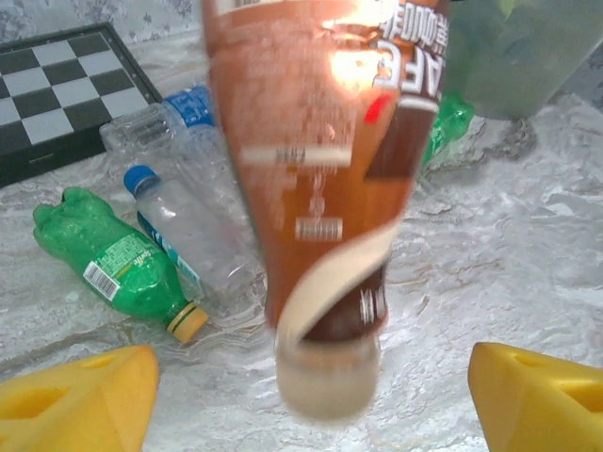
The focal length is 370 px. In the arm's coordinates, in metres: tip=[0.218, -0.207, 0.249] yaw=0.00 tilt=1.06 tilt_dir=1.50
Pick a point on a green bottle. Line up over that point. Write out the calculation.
Green bottle: at (119, 258)
Spot straight below the gripper: (306, 375)
Error right in the picture ≈ -0.129 m
Error up in the picture ≈ 0.120 m
Picture right, in the arm's axes = (cos(yaw), sin(yaw)) = (cos(0.00), sin(0.00)) = (1.000, 0.000)
Picture up, in the arm's axes = (-sin(yaw), cos(yaw)) = (0.000, 1.000)
Move = error right × picture right + error up × picture up = -0.129 × (1.000, 0.000) + 0.120 × (0.000, 1.000) = (-0.129, 0.120) m
New position = tip + move = (0.218, -0.207) + (-0.129, 0.120) = (0.089, -0.087) m
Distance to move = √((-0.129)² + 0.120²) = 0.176 m
Lined up before moving (within 0.02 m)? 0.176 ≥ 0.02, so no
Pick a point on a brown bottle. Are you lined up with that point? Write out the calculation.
Brown bottle: at (320, 187)
Spot straight below the gripper: (306, 375)
Error right in the picture ≈ -0.002 m
Error up in the picture ≈ 0.029 m
Picture right, in the arm's axes = (cos(yaw), sin(yaw)) = (cos(0.00), sin(0.00)) = (1.000, 0.000)
Picture up, in the arm's axes = (-sin(yaw), cos(yaw)) = (0.000, 1.000)
Move = error right × picture right + error up × picture up = -0.002 × (1.000, 0.000) + 0.029 × (0.000, 1.000) = (-0.002, 0.029) m
New position = tip + move = (0.218, -0.207) + (-0.002, 0.029) = (0.216, -0.178) m
Distance to move = √((-0.002)² + 0.029²) = 0.029 m
Lined up (within 0.02 m)? 0.029 ≥ 0.02, so no
